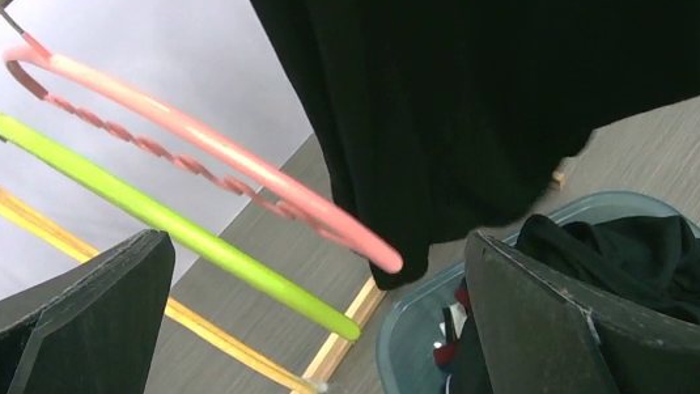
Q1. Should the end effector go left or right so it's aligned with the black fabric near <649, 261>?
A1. right

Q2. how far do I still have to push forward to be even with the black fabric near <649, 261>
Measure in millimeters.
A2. 139

